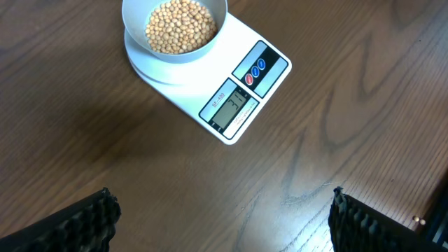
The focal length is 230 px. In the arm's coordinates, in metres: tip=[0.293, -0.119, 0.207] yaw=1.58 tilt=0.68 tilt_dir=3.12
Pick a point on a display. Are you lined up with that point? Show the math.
Display: at (234, 104)
Going straight down, the gripper lands at: (220, 186)
Offset right in the image ≈ 0.017 m
Offset up in the image ≈ 0.109 m
Image right, in the arm's axes = (cos(yaw), sin(yaw)) = (cos(1.58), sin(1.58)) = (-0.009, 1.000)
Image up, in the arm's axes = (-sin(yaw), cos(yaw)) = (-1.000, -0.009)
Move = offset right × image right + offset up × image up = 0.017 × (-0.009, 1.000) + 0.109 × (-1.000, -0.009) = (-0.109, 0.016) m
Goal = tip + move = (0.293, -0.119) + (-0.109, 0.016) = (0.184, -0.103) m
Distance to move = √((-0.109)² + 0.016²) = 0.110 m
Lined up (within 0.02 m)? 0.110 ≥ 0.02, so no
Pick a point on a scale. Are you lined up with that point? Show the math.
Scale: at (220, 87)
Going straight down, the gripper lands at: (220, 186)
Offset right in the image ≈ -0.003 m
Offset up in the image ≈ 0.132 m
Image right, in the arm's axes = (cos(yaw), sin(yaw)) = (cos(1.58), sin(1.58)) = (-0.009, 1.000)
Image up, in the arm's axes = (-sin(yaw), cos(yaw)) = (-1.000, -0.009)
Move = offset right × image right + offset up × image up = -0.003 × (-0.009, 1.000) + 0.132 × (-1.000, -0.009) = (-0.132, -0.004) m
Goal = tip + move = (0.293, -0.119) + (-0.132, -0.004) = (0.161, -0.123) m
Distance to move = √((-0.132)² + (-0.004)²) = 0.132 m
Lined up (within 0.02 m)? 0.132 ≥ 0.02, so no
